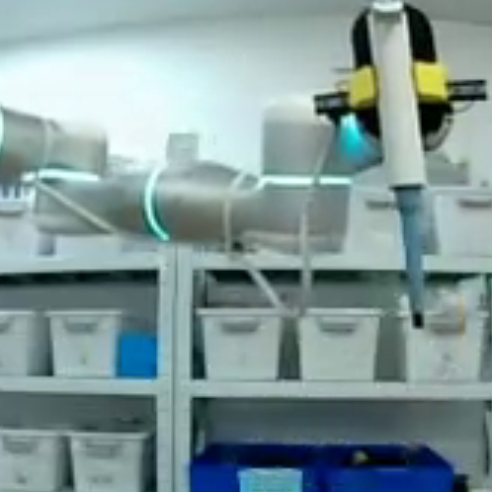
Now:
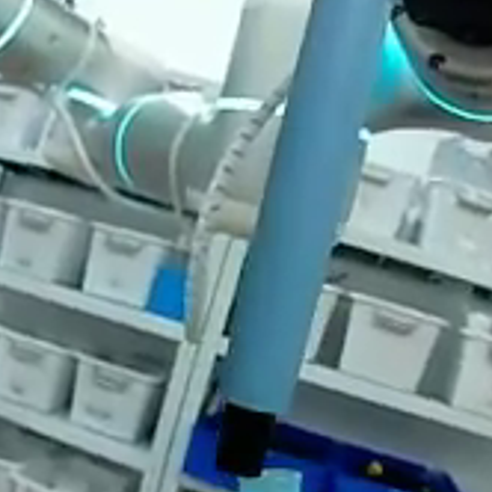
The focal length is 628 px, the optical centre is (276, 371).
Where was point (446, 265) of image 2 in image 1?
[369, 262]
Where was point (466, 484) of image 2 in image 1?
[444, 448]
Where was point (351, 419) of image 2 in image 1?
[326, 420]
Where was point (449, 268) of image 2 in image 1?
[372, 264]
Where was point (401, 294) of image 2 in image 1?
[337, 299]
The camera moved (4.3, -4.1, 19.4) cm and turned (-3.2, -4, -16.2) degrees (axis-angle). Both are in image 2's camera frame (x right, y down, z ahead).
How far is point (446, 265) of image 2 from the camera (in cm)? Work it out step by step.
Match in image 1: (369, 262)
Lens distortion: too large to triangulate
Depth ≈ 176.3 cm
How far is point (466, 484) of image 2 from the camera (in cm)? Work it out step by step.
Match in image 1: (444, 448)
Lens distortion: too large to triangulate
Depth ≈ 229.4 cm
